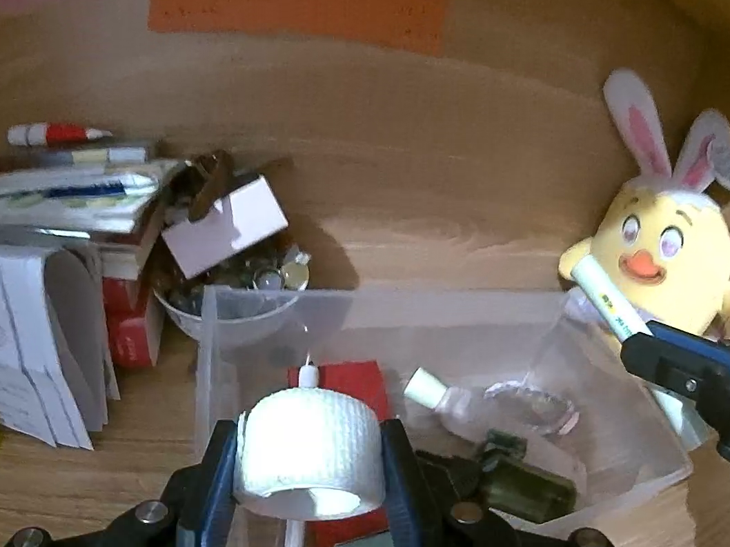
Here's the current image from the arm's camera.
more remote of the yellow plush chick @ (662, 241) and the white tape roll @ (309, 444)	The yellow plush chick.
the white tape roll @ (309, 444)_width	3.6 centimetres.
real distance the yellow plush chick @ (662, 241) to the white tape roll @ (309, 444)	35.1 centimetres.
